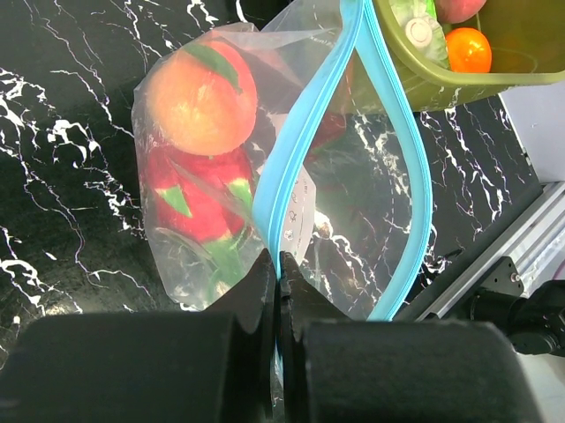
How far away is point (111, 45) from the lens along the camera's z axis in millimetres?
333

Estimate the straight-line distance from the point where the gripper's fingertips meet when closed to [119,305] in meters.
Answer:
0.246

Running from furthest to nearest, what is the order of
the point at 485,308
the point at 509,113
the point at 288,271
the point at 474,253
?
1. the point at 509,113
2. the point at 474,253
3. the point at 485,308
4. the point at 288,271

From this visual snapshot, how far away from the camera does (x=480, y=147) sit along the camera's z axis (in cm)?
53.4

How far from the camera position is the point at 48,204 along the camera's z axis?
1.010ft

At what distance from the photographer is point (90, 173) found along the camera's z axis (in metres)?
0.322

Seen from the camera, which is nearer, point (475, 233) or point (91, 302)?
point (91, 302)

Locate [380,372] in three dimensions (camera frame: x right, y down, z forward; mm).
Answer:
(9, 15, 32)

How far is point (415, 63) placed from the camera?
26.8 centimetres

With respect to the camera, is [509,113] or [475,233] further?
[509,113]

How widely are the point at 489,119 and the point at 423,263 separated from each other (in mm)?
267

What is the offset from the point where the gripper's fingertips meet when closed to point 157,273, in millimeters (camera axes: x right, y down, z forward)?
(-124, 39, 193)

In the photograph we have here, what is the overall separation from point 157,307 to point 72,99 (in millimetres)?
215

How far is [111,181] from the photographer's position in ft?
1.079

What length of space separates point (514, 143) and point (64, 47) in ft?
2.103

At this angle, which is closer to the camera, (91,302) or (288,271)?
(288,271)

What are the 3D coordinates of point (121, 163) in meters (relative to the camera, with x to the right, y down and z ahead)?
(-0.158, -0.050, 0.333)

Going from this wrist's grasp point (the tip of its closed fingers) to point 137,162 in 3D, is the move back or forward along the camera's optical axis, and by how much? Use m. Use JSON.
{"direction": "forward", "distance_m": 0.183}

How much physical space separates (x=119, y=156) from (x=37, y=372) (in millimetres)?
338

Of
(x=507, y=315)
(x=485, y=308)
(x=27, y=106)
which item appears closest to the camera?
(x=27, y=106)

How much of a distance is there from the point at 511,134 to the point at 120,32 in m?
0.588

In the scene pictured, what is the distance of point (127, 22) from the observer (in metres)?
0.340

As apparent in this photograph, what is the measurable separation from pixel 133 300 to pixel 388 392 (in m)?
0.346

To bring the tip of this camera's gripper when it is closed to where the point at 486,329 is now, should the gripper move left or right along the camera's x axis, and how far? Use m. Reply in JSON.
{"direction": "right", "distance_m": 0.023}

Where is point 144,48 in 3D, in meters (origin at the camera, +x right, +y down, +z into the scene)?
(-0.141, -0.169, 0.345)

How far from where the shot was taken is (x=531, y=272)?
0.569 metres

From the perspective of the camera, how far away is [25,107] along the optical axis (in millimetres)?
304
